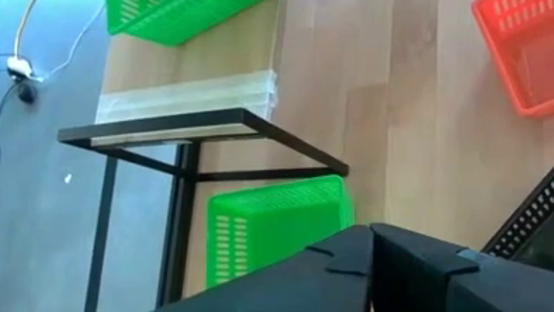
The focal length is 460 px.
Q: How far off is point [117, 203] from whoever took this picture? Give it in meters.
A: 1.655
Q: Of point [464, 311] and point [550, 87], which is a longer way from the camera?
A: point [550, 87]
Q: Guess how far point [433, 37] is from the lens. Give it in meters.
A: 0.446
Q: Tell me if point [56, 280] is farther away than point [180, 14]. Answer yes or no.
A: yes
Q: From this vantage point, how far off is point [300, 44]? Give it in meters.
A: 0.537
